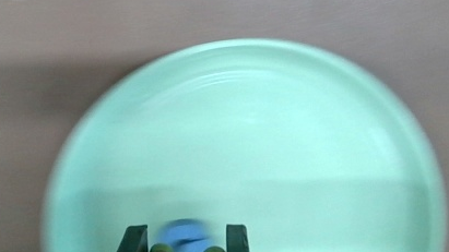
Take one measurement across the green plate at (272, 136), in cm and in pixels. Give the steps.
True size: about 18.7 cm
Edges: (59, 157), (442, 190)
Size in pixels = sqrt((442 - 59)^2 + (190 - 157)^2) = 384 px
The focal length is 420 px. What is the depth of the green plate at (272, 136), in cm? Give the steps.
Distance = focal length * true size / size in pixels = 420 * 18.7 / 384 = 20.5 cm
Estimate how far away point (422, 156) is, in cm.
20.8
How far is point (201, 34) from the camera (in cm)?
22.1
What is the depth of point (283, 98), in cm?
22.1
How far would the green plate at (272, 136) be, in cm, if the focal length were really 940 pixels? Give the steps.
Distance = focal length * true size / size in pixels = 940 * 18.7 / 384 = 45.8 cm
